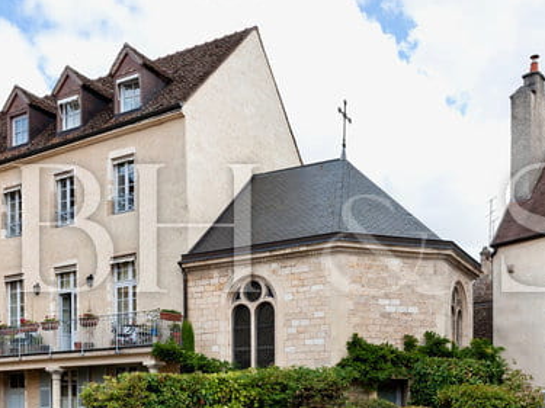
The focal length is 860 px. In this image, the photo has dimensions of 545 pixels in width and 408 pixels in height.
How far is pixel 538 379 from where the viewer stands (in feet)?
78.9

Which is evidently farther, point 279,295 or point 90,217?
point 90,217

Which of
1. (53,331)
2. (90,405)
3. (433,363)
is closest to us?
(90,405)

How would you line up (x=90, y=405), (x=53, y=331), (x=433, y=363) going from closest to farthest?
(x=90, y=405) → (x=433, y=363) → (x=53, y=331)

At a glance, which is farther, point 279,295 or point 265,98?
point 265,98

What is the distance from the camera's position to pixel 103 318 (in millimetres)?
24377

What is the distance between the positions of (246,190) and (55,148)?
6.11 meters

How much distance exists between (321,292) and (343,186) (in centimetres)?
338

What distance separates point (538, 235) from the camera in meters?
24.6

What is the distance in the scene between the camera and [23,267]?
26.9 metres

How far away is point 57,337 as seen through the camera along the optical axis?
80.7ft

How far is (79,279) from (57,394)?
11.2 feet

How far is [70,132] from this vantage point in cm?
2705

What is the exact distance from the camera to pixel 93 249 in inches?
998

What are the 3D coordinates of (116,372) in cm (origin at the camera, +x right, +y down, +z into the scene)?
(-435, 472, 2404)

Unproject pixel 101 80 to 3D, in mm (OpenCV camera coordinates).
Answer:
(-5843, -4208, 29594)

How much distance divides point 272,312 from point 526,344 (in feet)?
26.4

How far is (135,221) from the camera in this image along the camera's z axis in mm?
24410

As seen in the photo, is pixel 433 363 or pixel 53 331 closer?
pixel 433 363

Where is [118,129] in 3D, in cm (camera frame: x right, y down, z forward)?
(-445, -214, 2505)

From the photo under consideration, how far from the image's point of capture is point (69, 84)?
1077 inches

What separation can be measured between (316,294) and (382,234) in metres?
2.27

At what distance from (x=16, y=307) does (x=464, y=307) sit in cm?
1393
